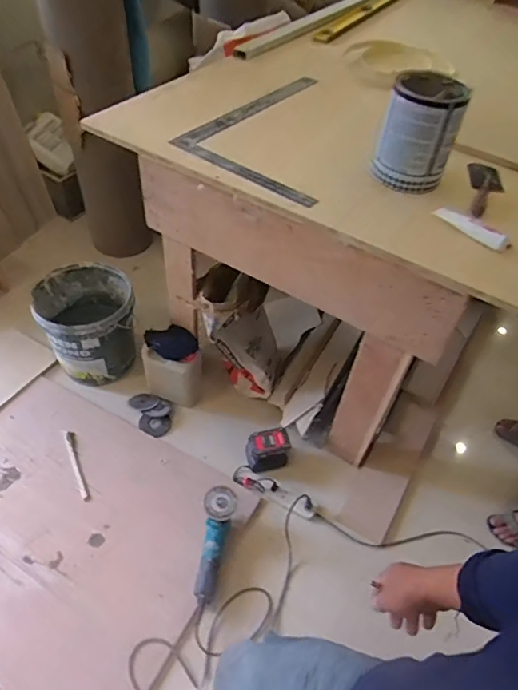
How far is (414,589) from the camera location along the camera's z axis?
624 mm

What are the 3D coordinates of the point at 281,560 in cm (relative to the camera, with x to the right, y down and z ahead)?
(6.4, 60.2, 140.0)

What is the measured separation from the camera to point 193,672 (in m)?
1.19

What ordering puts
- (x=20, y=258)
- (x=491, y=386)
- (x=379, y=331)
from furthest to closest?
(x=20, y=258), (x=491, y=386), (x=379, y=331)

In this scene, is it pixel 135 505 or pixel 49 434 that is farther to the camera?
pixel 49 434

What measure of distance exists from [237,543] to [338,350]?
0.71 metres

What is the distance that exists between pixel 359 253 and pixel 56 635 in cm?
116.9

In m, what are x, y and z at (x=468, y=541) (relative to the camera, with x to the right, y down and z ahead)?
(0.616, 0.576, 1.469)

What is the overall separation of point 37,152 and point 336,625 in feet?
7.41

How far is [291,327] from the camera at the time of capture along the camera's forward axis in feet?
6.24

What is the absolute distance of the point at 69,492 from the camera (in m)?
1.49

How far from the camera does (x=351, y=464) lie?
5.217 feet

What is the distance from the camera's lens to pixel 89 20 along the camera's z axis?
155.2 cm

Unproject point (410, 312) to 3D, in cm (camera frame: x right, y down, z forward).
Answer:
(31.7, -6.8, 104.9)

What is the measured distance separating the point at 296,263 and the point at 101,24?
1.08m

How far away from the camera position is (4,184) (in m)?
2.14

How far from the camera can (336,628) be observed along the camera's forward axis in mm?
1310

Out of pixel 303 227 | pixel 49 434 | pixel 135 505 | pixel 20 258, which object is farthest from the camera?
pixel 20 258

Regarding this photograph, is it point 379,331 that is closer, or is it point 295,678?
point 295,678

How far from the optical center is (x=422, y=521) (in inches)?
59.17

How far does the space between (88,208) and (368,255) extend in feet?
4.91

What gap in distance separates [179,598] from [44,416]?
0.74 m

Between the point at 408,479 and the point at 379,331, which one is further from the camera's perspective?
the point at 408,479
